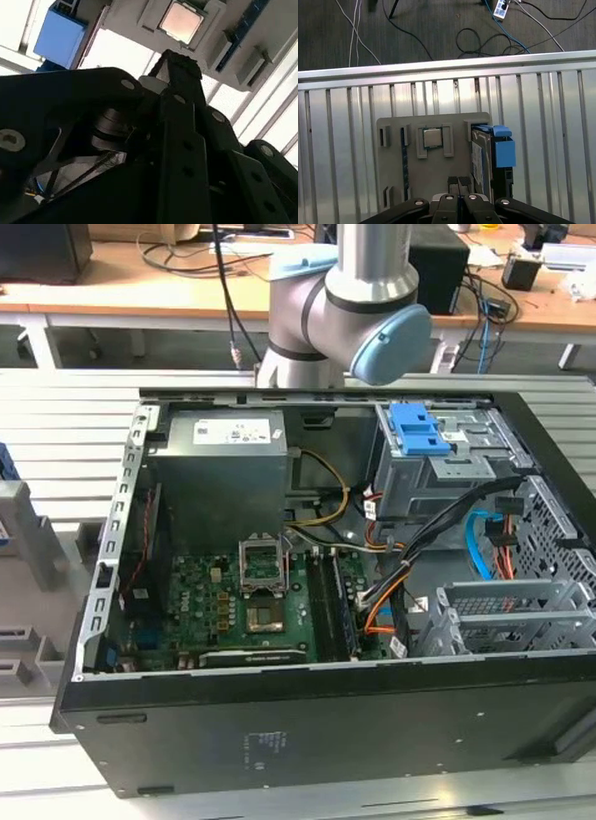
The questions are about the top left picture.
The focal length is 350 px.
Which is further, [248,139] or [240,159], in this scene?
[248,139]

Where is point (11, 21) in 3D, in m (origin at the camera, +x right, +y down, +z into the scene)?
(-0.136, -0.089, 0.341)

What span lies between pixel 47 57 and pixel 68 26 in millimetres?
22

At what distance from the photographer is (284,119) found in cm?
39.3

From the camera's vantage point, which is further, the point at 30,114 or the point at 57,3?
the point at 57,3

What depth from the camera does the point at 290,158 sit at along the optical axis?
1.389 ft

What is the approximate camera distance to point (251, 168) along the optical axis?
0.10 metres

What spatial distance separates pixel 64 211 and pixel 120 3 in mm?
274

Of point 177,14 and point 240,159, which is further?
point 177,14

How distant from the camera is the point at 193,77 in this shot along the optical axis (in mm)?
147

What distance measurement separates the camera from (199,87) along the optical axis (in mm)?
142

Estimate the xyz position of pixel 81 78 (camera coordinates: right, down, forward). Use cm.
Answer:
(-2.0, -1.0, 10.4)

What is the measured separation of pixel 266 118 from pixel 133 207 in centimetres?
34.5

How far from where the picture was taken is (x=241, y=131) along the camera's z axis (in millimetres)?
405

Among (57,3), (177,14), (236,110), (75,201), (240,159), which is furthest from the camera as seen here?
(236,110)

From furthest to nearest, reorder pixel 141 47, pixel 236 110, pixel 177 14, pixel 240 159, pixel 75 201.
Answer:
pixel 236 110 > pixel 141 47 > pixel 177 14 > pixel 240 159 > pixel 75 201

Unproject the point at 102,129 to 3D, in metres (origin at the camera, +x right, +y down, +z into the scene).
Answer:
(-0.015, 0.005, 0.110)

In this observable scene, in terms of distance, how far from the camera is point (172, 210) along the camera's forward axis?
2.79 inches

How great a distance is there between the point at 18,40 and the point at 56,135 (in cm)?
28.7

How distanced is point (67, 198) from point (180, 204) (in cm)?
2.3

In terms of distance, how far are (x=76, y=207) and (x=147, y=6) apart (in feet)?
0.87

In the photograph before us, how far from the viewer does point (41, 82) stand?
94 millimetres

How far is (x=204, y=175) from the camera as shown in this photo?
0.284 feet
